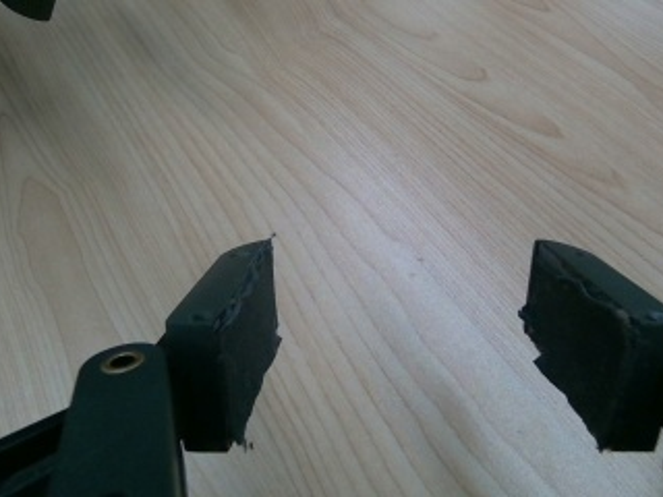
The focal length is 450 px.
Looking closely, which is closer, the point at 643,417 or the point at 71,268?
the point at 643,417

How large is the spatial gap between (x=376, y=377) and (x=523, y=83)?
16.4 cm

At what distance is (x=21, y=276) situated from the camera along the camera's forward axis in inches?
8.40

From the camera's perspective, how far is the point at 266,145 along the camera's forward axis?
228mm

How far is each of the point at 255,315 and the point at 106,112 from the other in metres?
0.223

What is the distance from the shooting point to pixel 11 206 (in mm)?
235

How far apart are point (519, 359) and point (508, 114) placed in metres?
0.120

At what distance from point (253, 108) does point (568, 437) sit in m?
0.207

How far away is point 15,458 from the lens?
0.212ft

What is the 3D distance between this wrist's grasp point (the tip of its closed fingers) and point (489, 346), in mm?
72

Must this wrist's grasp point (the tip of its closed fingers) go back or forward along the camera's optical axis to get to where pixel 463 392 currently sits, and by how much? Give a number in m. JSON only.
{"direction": "forward", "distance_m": 0.046}

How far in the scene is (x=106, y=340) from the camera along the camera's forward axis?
0.626 ft

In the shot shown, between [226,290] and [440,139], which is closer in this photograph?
[226,290]

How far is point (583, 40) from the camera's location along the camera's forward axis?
22.9 centimetres

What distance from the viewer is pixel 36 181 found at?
241mm

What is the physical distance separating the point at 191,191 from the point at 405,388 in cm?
13.6

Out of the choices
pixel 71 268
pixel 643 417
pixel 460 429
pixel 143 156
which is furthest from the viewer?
pixel 143 156

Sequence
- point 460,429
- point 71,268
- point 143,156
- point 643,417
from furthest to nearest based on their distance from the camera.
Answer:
1. point 143,156
2. point 71,268
3. point 460,429
4. point 643,417

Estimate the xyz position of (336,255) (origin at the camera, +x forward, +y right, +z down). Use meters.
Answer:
(0.192, 0.003, 0.003)

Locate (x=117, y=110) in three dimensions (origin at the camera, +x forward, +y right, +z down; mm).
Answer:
(257, -118, -76)

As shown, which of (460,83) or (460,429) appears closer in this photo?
(460,429)

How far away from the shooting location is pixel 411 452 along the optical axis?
0.497 ft

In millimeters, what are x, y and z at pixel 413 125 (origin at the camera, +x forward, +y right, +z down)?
(219, 41, -61)

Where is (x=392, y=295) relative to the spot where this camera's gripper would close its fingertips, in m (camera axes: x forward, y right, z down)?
(0.068, 0.007, 0.010)

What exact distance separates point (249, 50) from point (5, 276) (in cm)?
17.0

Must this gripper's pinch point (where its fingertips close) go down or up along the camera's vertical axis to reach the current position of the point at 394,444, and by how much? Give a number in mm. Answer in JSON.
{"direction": "down", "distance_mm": 59}

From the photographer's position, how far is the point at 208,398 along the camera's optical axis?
0.238 feet
